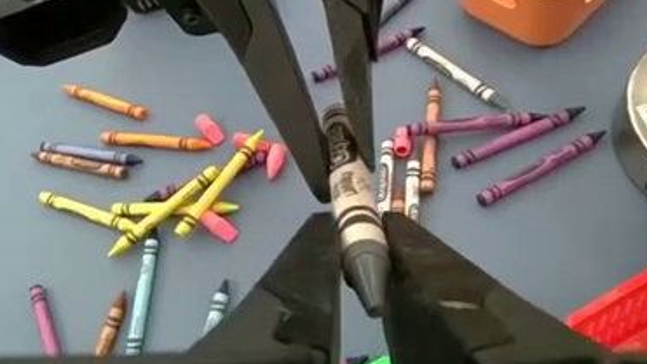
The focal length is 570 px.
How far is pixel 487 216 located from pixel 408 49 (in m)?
0.147

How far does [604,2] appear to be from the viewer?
0.412 m

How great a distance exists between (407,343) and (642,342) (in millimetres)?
260

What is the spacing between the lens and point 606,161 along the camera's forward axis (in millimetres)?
350

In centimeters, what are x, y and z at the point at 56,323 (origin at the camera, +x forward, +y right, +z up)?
(36.1, -17.2, -9.1)

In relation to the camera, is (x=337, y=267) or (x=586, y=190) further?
(x=586, y=190)

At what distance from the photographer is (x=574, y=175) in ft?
1.146

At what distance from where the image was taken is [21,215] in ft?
1.351

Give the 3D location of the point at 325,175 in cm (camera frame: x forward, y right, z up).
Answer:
(13.0, 0.0, 0.2)

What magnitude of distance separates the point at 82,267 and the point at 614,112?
1.183 feet

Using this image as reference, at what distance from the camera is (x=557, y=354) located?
2.36 inches

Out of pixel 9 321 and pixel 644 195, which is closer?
pixel 644 195

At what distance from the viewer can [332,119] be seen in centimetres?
13.1

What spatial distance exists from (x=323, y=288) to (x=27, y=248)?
1.265 ft

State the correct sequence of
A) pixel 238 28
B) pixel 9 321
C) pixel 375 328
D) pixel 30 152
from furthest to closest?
pixel 30 152
pixel 9 321
pixel 375 328
pixel 238 28

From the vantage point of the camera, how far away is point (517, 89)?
38.8cm

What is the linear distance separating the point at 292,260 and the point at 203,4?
74mm

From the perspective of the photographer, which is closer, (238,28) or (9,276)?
(238,28)

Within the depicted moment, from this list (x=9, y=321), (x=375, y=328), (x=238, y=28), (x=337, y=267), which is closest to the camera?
(x=337, y=267)

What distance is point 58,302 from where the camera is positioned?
0.369 meters

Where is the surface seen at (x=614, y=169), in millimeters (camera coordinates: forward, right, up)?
(347, 175, 8)

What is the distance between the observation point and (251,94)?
430 millimetres

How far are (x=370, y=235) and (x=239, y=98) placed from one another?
350 mm
